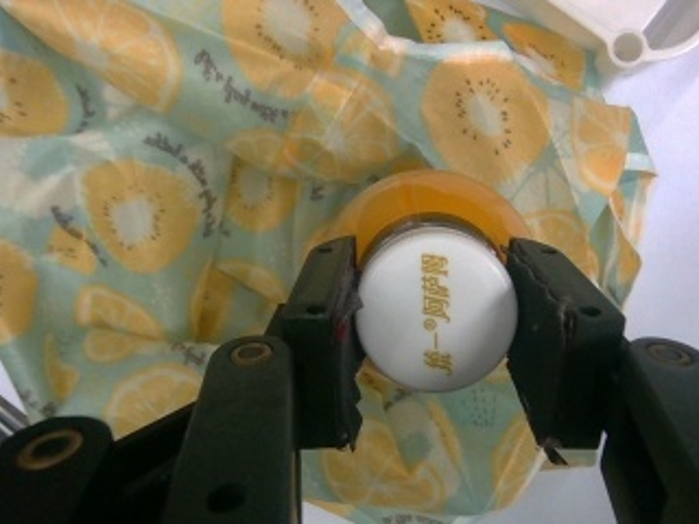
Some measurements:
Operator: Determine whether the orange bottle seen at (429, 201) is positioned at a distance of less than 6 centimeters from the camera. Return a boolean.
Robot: False
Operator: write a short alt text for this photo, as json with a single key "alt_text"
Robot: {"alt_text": "a black gripper around an orange container with a white lid, above a crumpled fruit-patterned sheet"}
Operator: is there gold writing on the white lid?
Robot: yes, there is
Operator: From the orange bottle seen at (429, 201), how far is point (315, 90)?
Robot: ~8.2 centimeters
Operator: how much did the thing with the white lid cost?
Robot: i can't tell its price from the photo.
